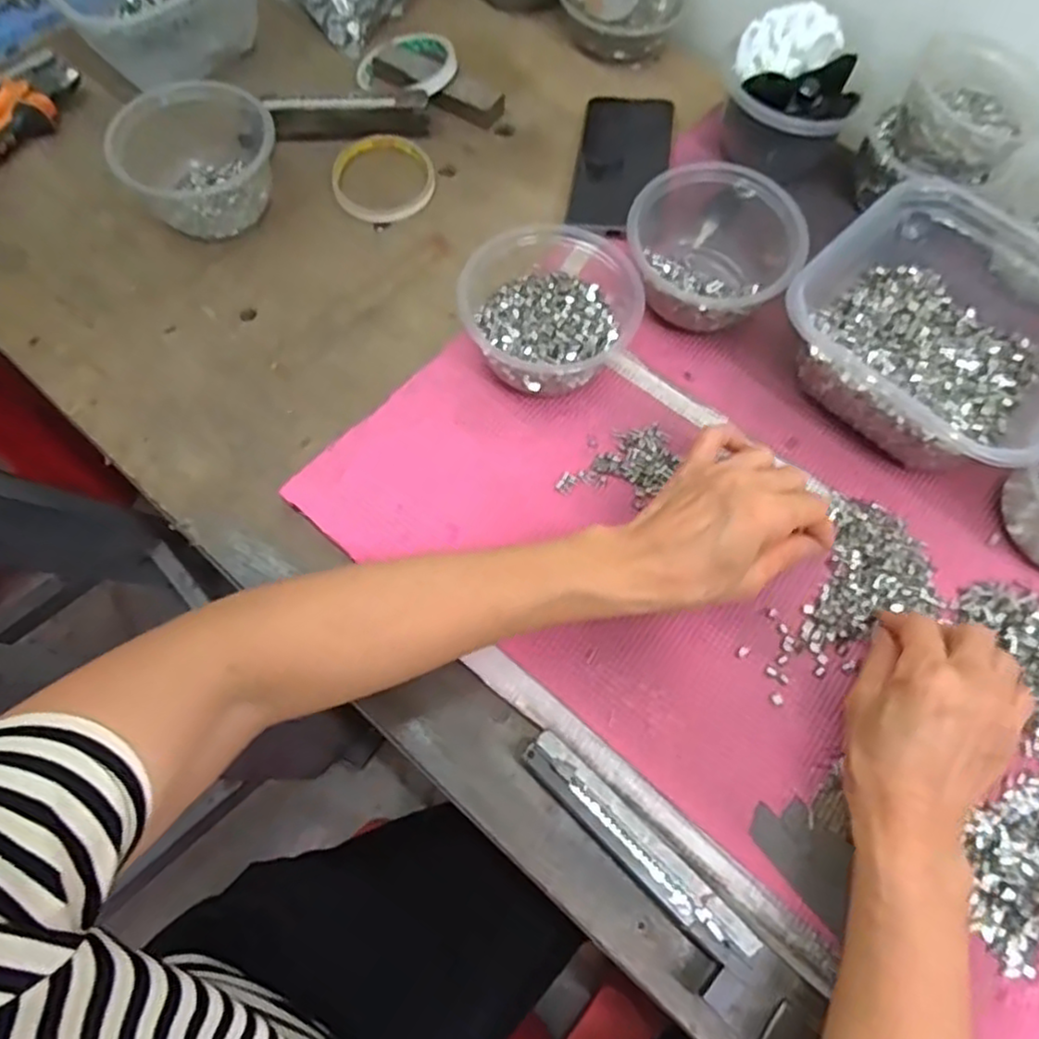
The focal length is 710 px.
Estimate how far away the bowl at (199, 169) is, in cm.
53.2
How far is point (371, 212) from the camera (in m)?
0.569
